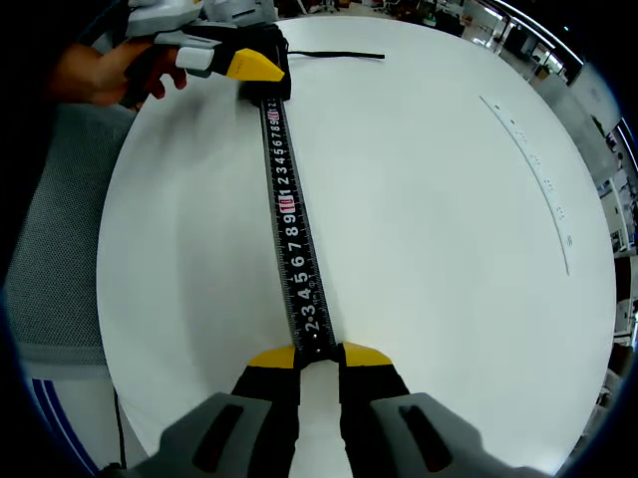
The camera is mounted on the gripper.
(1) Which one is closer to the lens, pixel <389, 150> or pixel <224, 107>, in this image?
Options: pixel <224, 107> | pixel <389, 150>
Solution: pixel <389, 150>
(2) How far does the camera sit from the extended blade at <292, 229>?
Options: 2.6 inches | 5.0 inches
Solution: 5.0 inches
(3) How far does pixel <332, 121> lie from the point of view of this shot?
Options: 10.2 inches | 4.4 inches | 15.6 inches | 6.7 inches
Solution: 6.7 inches
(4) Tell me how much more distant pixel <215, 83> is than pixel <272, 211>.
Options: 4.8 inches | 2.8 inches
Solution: 2.8 inches
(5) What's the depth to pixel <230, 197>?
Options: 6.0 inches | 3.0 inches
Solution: 6.0 inches
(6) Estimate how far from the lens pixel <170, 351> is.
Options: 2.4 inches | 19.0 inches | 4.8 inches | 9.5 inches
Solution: 4.8 inches
